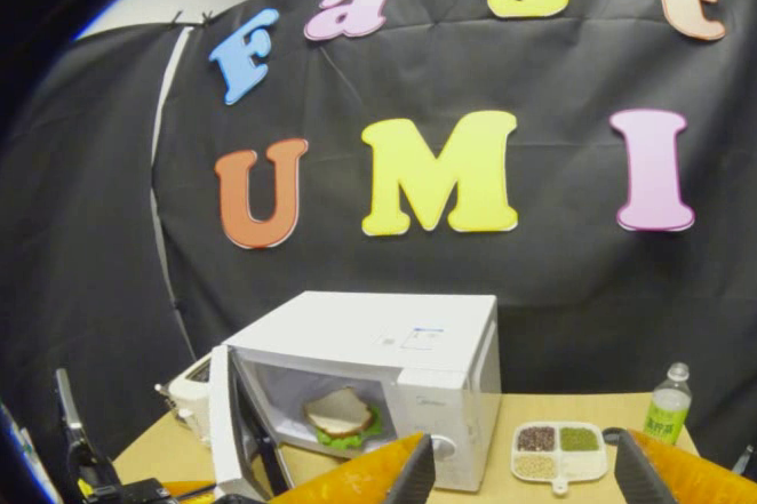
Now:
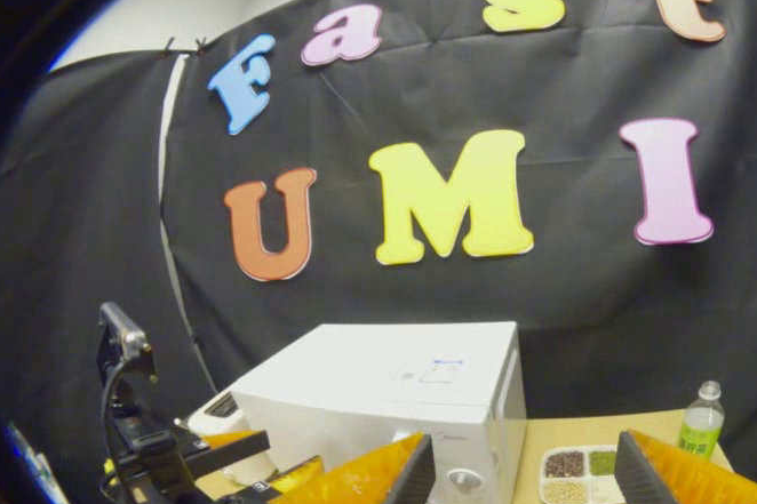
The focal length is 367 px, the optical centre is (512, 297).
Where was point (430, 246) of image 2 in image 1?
[416, 219]
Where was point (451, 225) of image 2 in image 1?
[437, 200]
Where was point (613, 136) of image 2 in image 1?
[603, 123]
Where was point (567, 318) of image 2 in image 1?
[546, 296]
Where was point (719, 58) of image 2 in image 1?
[716, 57]
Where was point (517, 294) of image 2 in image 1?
[498, 270]
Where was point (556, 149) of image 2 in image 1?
[546, 132]
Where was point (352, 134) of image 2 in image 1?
[348, 107]
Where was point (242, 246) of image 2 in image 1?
[230, 213]
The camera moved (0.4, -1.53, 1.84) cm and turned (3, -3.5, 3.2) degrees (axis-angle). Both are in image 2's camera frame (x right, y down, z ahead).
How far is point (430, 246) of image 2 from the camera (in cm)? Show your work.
In image 1: (416, 219)
Lens distortion: too large to triangulate
Depth by eye: about 78.3 cm
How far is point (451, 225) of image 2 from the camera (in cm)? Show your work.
In image 1: (437, 200)
Lens distortion: too large to triangulate
Depth by eye: about 76.9 cm
